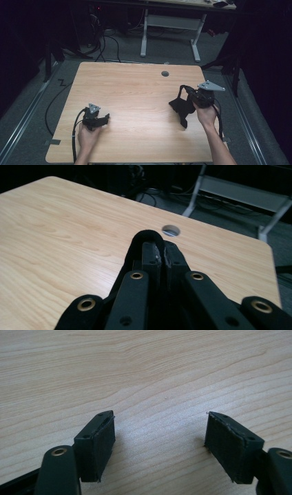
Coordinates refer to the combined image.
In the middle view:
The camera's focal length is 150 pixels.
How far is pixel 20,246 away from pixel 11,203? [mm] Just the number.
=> 217
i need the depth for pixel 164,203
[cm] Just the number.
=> 172.0
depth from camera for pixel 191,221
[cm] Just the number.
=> 44.2
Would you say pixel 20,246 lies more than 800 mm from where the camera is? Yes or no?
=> no
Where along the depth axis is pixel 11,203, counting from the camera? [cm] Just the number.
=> 45.3
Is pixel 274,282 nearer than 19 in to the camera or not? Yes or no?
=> yes
